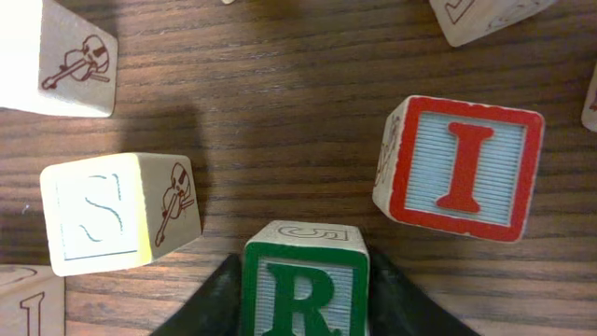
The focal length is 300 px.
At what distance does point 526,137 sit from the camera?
0.065 m

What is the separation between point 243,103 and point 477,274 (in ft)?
0.309

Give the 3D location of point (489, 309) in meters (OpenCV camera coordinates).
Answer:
(0.061, 0.045, 0.094)

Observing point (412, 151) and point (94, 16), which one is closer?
point (412, 151)

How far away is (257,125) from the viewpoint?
0.343 feet

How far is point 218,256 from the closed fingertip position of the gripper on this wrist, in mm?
29

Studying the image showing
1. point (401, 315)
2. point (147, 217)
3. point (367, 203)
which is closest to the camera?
point (401, 315)

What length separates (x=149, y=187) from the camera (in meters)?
0.081

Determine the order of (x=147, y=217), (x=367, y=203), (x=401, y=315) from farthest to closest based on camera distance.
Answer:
(x=367, y=203), (x=147, y=217), (x=401, y=315)

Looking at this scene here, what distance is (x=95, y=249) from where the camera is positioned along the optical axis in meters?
0.079

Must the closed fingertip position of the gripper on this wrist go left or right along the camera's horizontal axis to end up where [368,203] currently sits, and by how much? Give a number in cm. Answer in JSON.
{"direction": "right", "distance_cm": 2.4}

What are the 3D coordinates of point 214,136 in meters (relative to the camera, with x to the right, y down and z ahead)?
(-0.029, -0.010, 0.107)

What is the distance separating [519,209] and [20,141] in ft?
0.544

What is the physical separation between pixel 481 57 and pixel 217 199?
98mm

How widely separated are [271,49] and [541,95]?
8.7cm

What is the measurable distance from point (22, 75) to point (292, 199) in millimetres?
85

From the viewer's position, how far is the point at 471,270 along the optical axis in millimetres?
95

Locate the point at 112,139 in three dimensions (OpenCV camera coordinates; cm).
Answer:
(-6.8, -1.0, 11.2)

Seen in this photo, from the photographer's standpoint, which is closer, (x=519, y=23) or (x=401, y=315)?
(x=401, y=315)

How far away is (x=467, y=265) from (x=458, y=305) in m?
0.013

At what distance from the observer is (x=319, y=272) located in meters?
0.071

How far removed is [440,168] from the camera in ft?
0.222

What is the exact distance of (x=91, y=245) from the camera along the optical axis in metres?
0.080

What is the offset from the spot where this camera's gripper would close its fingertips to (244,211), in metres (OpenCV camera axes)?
(-0.017, -0.019, 0.010)

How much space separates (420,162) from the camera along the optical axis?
68 millimetres

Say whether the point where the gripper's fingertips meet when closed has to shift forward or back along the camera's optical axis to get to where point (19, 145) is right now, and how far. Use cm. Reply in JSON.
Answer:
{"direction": "forward", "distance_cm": 2.3}
